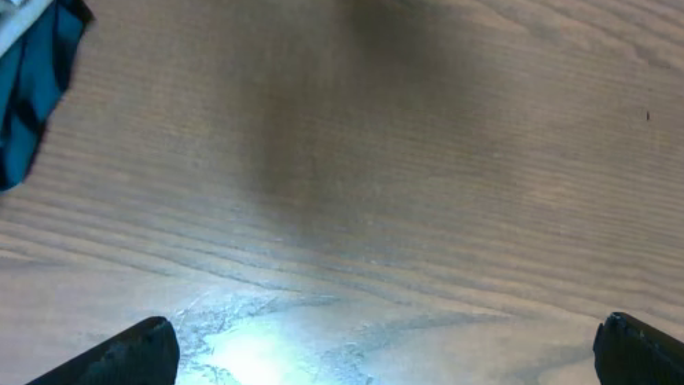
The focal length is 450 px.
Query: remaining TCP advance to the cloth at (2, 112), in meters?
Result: 0.13 m
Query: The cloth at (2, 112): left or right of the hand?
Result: Left
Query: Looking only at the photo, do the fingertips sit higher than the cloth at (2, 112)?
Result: No
